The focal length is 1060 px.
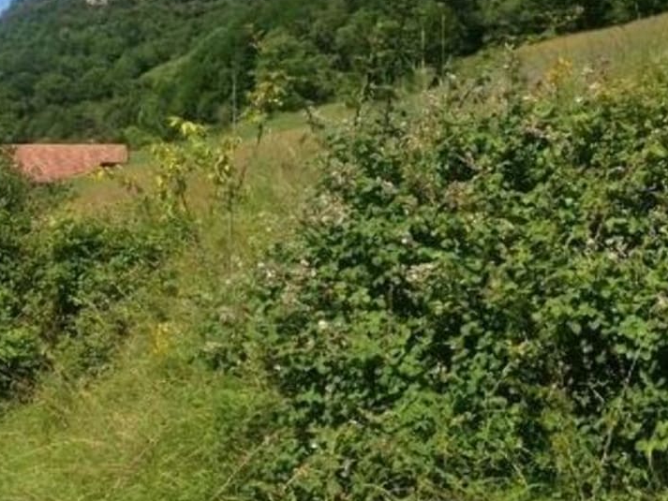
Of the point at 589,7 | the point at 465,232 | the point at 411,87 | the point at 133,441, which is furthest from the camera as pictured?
the point at 589,7

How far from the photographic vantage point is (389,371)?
4.96 metres

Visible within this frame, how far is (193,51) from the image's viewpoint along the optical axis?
258ft

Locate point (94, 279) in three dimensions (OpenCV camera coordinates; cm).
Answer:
(-214, 26, 931)

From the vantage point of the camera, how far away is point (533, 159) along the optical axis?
5908 millimetres

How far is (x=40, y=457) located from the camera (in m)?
7.41

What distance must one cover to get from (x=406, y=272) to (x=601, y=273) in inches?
38.9

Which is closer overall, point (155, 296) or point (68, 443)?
point (68, 443)

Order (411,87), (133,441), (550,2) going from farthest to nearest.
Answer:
(550,2)
(411,87)
(133,441)

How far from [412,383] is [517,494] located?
0.76 m

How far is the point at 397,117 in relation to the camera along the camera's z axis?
270 inches

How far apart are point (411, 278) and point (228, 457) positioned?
1371 millimetres

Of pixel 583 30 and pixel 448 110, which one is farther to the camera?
pixel 583 30

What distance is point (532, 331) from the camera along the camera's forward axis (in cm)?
478

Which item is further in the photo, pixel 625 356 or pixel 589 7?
pixel 589 7

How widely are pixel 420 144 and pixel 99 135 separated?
70.6 meters

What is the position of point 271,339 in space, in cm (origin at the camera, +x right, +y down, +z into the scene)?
(-33, 47, 560)

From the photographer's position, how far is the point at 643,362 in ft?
14.8

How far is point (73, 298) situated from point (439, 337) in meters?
4.98

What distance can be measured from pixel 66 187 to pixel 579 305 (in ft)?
33.5

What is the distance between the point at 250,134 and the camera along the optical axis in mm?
10277

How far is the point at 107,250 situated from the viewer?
963 centimetres

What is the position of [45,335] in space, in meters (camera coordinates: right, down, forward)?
(-2.63, 0.78, 9.46)
